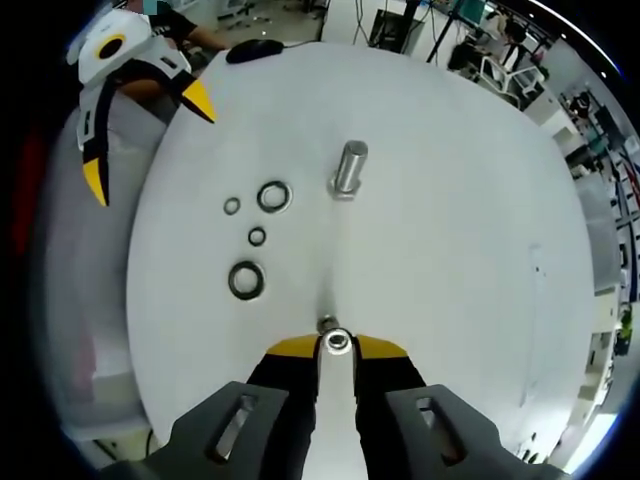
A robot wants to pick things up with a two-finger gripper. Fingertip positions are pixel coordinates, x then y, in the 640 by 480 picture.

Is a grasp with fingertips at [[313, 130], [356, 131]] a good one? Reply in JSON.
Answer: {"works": false, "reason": "misses"}

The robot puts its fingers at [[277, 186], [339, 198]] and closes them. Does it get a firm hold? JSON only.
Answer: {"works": false, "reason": "misses"}

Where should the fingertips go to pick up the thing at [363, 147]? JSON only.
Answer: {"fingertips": [[325, 170], [371, 168]]}

